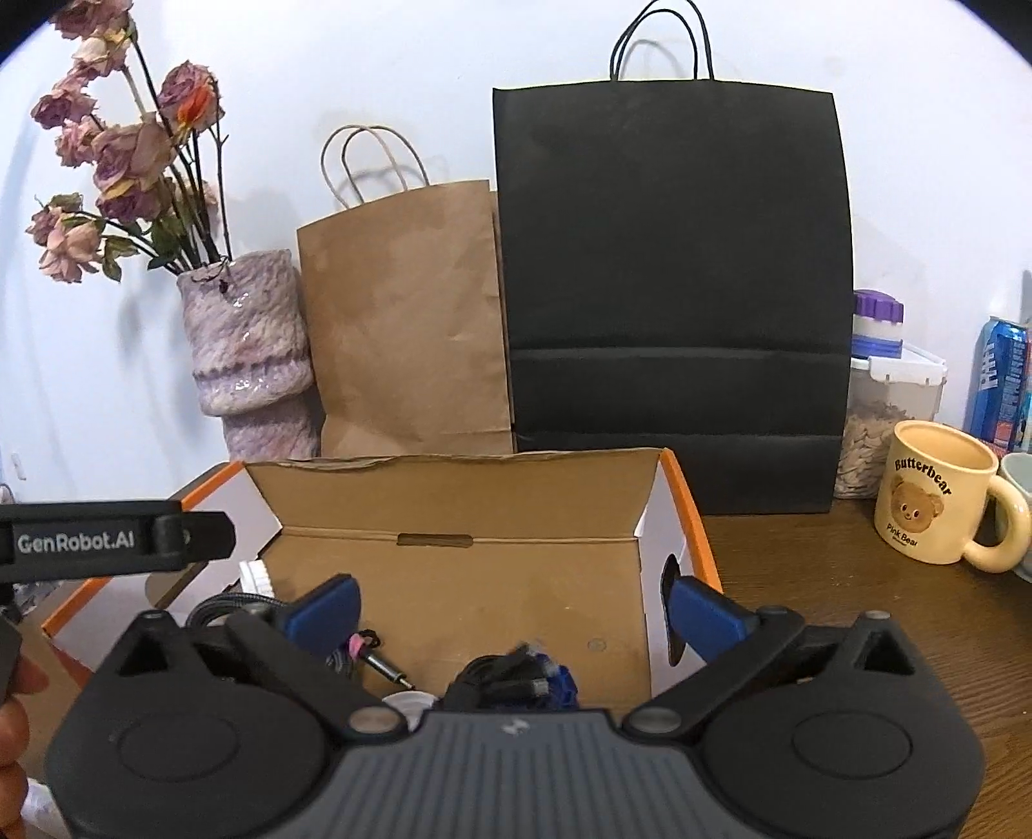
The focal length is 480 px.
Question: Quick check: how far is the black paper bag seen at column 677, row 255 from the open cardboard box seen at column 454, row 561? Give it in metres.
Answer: 0.259 m

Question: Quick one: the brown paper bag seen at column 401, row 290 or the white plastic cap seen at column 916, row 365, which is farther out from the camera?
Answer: The brown paper bag

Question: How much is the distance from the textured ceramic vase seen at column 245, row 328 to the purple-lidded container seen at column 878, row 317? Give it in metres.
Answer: 0.532 m

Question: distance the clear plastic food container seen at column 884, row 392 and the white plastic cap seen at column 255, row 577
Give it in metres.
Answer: 0.464 m

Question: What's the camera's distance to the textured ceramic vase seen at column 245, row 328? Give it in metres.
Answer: 0.377 m

